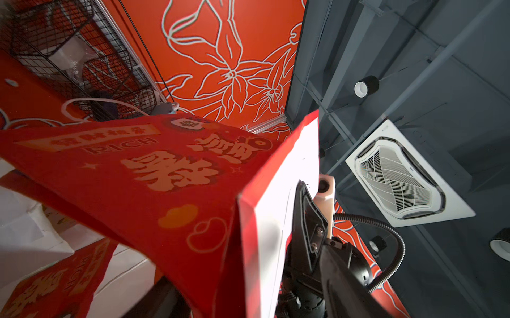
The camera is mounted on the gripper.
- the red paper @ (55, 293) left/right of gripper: left
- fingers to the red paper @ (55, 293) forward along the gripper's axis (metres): 0.092
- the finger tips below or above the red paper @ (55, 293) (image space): above
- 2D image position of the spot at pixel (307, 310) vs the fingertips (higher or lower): lower
